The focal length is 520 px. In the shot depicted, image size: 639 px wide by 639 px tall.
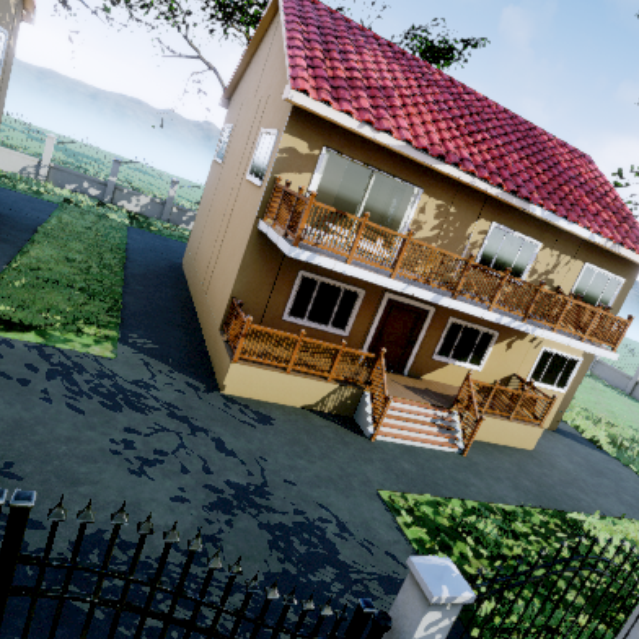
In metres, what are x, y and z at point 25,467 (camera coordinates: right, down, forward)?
(-4.13, 2.08, 7.47)

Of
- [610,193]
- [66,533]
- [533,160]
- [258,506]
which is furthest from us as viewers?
[610,193]

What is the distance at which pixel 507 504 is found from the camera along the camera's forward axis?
11.6m

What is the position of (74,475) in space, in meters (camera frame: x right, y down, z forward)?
(-3.54, 2.26, 7.65)

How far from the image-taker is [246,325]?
11.6 meters

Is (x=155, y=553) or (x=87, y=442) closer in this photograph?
(x=155, y=553)

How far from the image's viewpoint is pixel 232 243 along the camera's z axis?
1456 cm

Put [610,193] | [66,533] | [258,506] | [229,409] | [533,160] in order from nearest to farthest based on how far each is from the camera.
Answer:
[66,533]
[258,506]
[229,409]
[533,160]
[610,193]

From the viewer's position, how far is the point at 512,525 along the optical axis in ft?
34.6

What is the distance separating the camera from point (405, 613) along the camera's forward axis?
420 centimetres

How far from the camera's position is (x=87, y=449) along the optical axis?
27.3 ft

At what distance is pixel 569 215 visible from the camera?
49.5 ft

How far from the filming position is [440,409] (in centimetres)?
1389

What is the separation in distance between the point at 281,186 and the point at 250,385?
182 inches

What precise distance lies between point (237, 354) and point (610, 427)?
18193 millimetres

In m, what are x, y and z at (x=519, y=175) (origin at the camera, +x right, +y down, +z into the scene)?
(5.74, -4.12, 14.86)

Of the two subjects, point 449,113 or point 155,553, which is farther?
point 449,113

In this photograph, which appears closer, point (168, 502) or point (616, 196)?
point (168, 502)

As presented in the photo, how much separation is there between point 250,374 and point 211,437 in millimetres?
2337

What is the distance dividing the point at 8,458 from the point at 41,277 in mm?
8629

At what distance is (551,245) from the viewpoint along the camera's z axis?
51.9 feet

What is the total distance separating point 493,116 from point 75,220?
56.3 feet

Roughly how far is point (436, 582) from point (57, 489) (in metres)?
5.56
